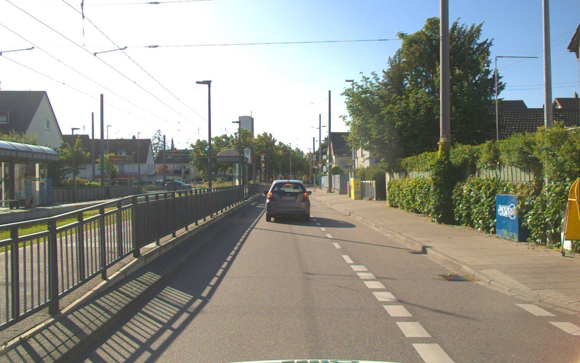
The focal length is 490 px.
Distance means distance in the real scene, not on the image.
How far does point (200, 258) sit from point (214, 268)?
1.13 metres

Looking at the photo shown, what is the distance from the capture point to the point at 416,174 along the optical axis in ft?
68.5

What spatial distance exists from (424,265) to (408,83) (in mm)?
18863

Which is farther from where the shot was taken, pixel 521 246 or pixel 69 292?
pixel 521 246

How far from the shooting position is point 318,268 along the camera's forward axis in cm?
854

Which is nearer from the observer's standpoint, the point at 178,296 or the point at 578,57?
the point at 178,296

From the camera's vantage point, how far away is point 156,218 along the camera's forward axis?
30.2 ft

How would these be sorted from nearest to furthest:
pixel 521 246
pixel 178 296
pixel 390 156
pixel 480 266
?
pixel 178 296, pixel 480 266, pixel 521 246, pixel 390 156

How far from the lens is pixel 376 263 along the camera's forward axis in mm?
9124

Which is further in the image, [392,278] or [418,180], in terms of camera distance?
[418,180]

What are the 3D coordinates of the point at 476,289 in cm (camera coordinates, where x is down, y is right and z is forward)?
(150, 259, 694)

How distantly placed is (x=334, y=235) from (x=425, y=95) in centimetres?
1411

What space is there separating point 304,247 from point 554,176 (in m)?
5.39

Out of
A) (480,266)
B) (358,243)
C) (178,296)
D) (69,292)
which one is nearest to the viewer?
(69,292)

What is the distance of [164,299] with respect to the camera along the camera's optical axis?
6196 mm

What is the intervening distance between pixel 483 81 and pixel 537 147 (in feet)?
43.6

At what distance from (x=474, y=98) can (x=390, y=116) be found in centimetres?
453

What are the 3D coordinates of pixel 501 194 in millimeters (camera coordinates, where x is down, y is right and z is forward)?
(377, 5118, 12111)

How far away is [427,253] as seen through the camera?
413 inches

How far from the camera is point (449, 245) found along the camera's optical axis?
1060 cm

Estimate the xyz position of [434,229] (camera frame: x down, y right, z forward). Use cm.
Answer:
(138, 400, 1395)

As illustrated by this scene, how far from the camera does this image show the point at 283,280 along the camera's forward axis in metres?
7.43

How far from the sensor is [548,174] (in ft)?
33.5
